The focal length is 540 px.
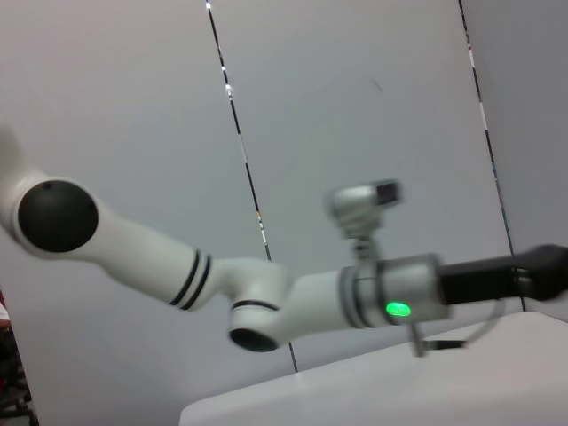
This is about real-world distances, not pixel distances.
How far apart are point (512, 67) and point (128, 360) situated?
0.715 meters

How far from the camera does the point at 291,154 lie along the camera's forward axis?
840 mm

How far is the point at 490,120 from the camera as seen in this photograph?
34.09 inches

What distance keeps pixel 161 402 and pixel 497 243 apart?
59.7 cm

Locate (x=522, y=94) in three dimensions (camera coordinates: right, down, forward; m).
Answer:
(0.332, -0.172, 0.776)

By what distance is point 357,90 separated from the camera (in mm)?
848

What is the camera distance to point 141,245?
0.489 metres

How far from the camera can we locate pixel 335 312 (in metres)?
0.493

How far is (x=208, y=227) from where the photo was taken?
0.828 metres

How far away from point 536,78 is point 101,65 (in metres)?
0.612

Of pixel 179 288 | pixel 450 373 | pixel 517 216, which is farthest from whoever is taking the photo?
pixel 517 216

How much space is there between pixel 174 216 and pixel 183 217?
0.013m

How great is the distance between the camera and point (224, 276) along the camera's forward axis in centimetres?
52.8

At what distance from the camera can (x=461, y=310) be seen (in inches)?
35.44

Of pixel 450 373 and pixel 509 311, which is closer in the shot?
pixel 450 373

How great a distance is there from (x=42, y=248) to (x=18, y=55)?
0.446 meters

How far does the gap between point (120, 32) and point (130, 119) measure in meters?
0.126

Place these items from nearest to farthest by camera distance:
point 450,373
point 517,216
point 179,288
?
point 179,288
point 450,373
point 517,216

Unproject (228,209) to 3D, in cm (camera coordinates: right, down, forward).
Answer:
(-9.5, -0.8, 83.1)

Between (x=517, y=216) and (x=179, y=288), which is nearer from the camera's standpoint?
(x=179, y=288)

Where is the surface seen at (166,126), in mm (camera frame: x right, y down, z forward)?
(-185, -132, 809)

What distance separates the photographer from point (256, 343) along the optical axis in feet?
1.709
